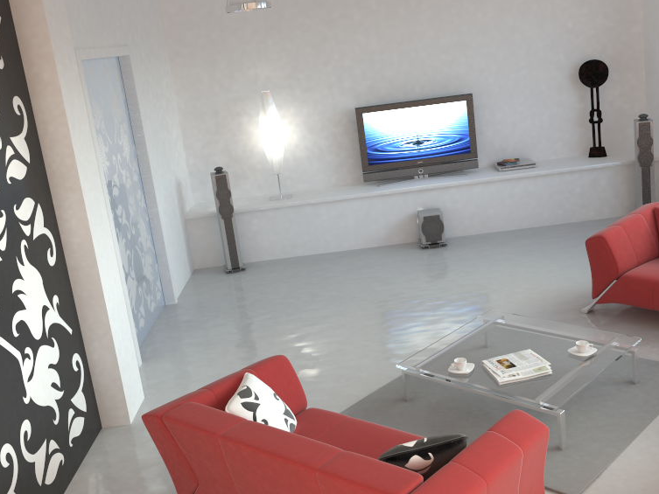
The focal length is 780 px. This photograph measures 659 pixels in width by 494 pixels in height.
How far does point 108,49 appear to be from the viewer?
656 cm

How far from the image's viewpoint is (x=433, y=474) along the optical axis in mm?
3088

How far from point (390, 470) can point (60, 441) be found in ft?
8.10

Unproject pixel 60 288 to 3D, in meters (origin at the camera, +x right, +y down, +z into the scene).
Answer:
(-1.71, 0.26, 4.98)

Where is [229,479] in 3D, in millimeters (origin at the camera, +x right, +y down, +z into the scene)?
(-466, 1089, 3685)

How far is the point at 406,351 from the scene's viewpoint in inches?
236

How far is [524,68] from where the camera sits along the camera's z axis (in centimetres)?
897

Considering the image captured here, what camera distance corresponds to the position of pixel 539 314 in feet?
20.9

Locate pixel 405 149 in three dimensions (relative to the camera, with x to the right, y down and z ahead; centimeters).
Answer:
(89, -113, 898)

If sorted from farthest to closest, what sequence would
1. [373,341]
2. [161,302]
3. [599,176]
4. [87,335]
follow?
1. [599,176]
2. [161,302]
3. [373,341]
4. [87,335]

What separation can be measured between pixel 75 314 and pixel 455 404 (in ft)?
8.42

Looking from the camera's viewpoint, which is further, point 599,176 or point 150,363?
point 599,176

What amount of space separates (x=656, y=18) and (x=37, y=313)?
7191mm

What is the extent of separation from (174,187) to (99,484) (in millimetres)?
4310

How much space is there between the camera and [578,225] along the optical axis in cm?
871

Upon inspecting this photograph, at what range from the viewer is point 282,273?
27.6ft

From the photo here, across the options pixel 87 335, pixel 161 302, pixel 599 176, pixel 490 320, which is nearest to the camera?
pixel 87 335

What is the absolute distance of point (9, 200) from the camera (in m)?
4.38

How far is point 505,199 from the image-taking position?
877 centimetres

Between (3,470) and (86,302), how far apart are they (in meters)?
1.43

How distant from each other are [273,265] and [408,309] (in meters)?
2.32

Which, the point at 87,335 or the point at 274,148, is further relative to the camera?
the point at 274,148

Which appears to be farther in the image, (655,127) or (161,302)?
(655,127)
